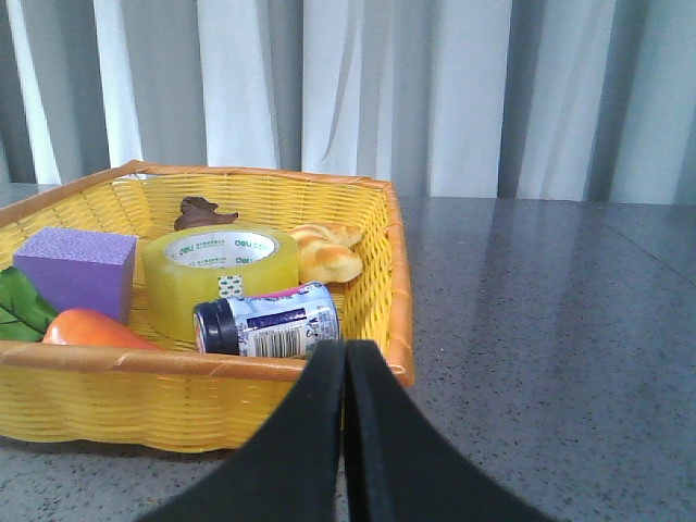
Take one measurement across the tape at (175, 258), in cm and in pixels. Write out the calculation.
Physical size ≈ 10.5 cm
Opposite edges: (146, 290), (297, 270)
Size in the image = √((297 - 146)² + (290 - 270)²) = 152 px
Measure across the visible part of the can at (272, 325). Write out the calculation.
Physical size ≈ 8.2 cm
Opposite edges: (196, 339), (336, 314)
Size in the image = √((336 - 196)² + (339 - 314)²) = 142 px
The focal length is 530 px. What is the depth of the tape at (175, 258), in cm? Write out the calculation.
Distance from the camera = focal length · physical size / size in the image = 530 · 10.5 / 152 = 36.6 cm
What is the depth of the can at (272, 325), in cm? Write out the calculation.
Distance from the camera = focal length · physical size / size in the image = 530 · 8.2 / 142 = 30.6 cm
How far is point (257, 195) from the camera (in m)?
0.58
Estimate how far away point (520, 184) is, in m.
0.78
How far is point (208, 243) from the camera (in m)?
0.43
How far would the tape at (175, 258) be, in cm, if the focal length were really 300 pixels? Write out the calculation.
Distance from the camera = focal length · physical size / size in the image = 300 · 10.5 / 152 = 20.7 cm
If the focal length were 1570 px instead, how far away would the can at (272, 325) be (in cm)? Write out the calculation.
Distance from the camera = focal length · physical size / size in the image = 1570 · 8.2 / 142 = 90.7 cm
